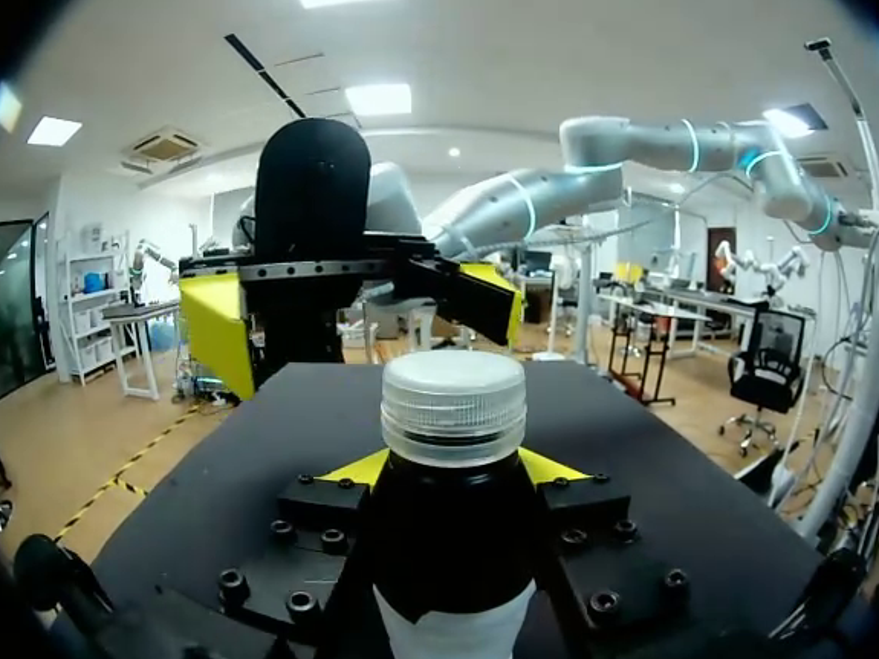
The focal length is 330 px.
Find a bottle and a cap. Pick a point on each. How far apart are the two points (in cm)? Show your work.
Bottle: pixel (454, 491), depth ≈ 8.4 cm
Cap: pixel (454, 405), depth ≈ 8.2 cm
Offset in the image plane ≈ 2.6 cm
Depth offset = 8.4 - 8.2 = 0.2 cm
Straight-line distance = √(offset in the image plane² + depth offset²) = √(2.6² + 0.2²) = 2.6 cm
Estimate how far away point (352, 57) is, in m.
1.565
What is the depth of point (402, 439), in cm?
8.8
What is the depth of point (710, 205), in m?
3.784
